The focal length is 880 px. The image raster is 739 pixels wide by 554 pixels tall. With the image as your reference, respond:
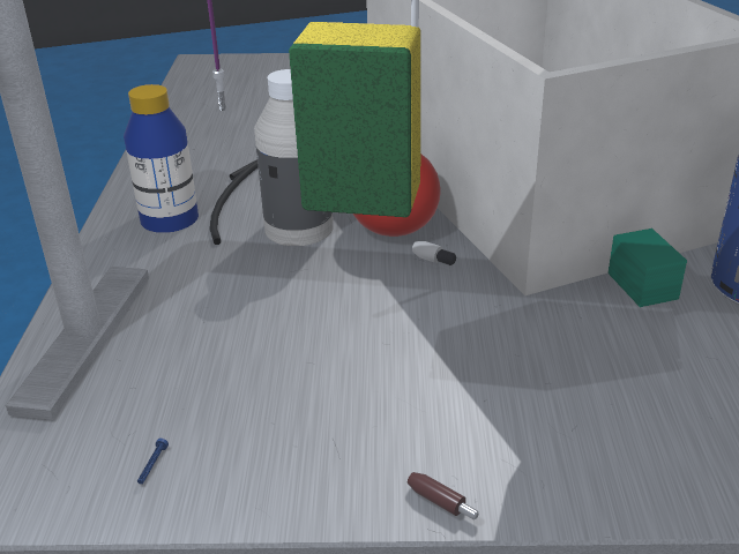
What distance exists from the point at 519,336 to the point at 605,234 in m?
0.111

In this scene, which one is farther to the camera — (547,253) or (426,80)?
(426,80)

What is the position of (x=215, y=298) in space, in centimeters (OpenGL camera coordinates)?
(-11.6, -1.6, -66.6)

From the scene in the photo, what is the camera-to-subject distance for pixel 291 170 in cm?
68.6

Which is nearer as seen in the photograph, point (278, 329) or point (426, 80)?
point (278, 329)

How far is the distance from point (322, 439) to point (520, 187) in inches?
9.03

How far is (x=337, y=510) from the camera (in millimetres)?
492

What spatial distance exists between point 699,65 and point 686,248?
0.519ft

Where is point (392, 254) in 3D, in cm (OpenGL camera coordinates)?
(1.8, 1.8, -71.1)

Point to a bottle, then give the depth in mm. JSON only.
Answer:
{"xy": [159, 162], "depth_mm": 712}

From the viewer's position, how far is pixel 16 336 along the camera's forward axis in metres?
2.029

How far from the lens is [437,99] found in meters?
0.722

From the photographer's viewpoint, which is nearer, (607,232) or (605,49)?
(607,232)

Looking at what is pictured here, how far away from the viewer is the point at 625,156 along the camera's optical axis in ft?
2.054

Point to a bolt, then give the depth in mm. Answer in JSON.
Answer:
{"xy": [152, 459], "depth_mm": 521}

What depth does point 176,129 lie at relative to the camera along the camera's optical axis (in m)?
0.713

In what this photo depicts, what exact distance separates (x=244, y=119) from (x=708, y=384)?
0.563 metres

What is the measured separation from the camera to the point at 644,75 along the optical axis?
59.5cm

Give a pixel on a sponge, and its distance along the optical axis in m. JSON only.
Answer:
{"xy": [357, 117], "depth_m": 0.451}

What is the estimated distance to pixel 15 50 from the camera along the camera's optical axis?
0.497 metres
